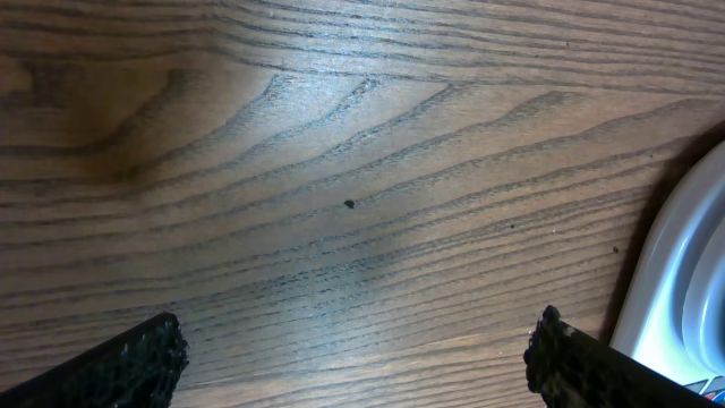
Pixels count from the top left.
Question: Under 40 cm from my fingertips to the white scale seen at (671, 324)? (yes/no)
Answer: Yes

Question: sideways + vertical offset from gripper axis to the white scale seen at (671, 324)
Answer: Right: 16.9 cm; down: 7.5 cm

